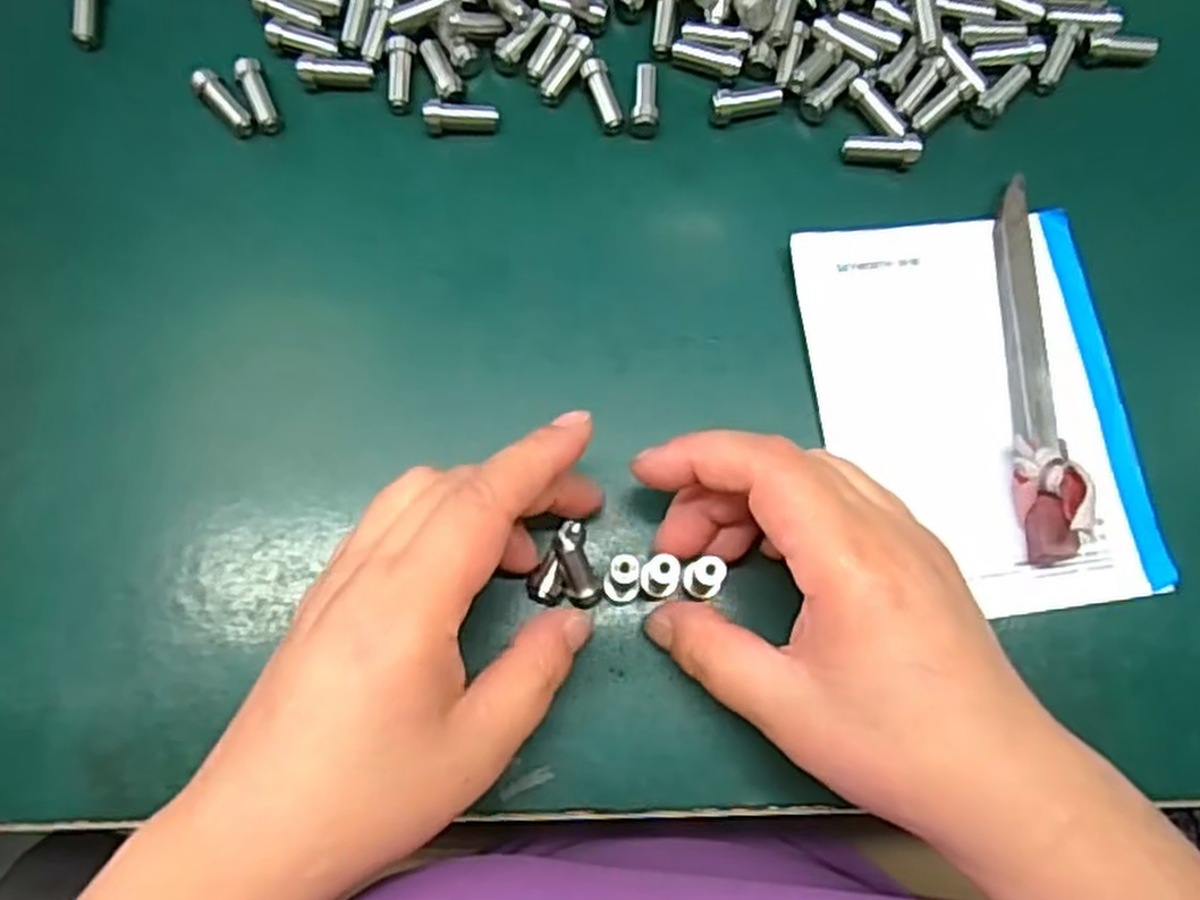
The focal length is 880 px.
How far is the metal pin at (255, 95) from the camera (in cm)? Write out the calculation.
Opposite edges: (242, 56), (272, 134)
True span ≈ 3.0 cm
Span in the image = sqrt((272 - 242)^2 + (134 - 56)^2) = 84 px
Distance = focal length * true span / span in the image = 880 * 3.0 / 84 = 31.4 cm
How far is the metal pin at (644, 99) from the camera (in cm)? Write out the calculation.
Opposite edges: (649, 62), (642, 137)
True span ≈ 2.8 cm
Span in the image = sqrt((649 - 642)^2 + (137 - 62)^2) = 75 px
Distance = focal length * true span / span in the image = 880 * 2.8 / 75 = 32.9 cm
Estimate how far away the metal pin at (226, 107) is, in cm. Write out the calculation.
Opposite edges: (194, 70), (251, 136)
True span ≈ 3.1 cm
Span in the image = sqrt((251 - 194)^2 + (136 - 70)^2) = 87 px
Distance = focal length * true span / span in the image = 880 * 3.1 / 87 = 31.4 cm
